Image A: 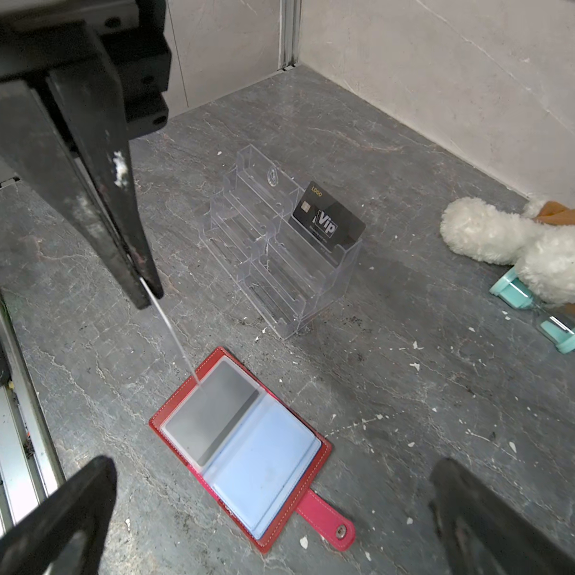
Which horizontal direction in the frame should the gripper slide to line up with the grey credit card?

left

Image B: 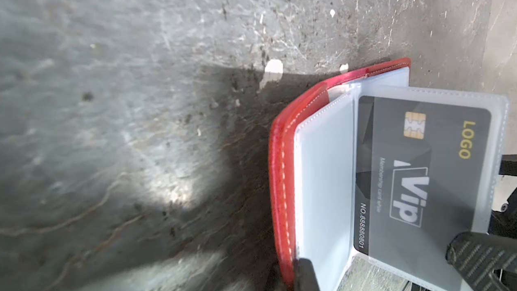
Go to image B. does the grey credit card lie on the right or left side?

right

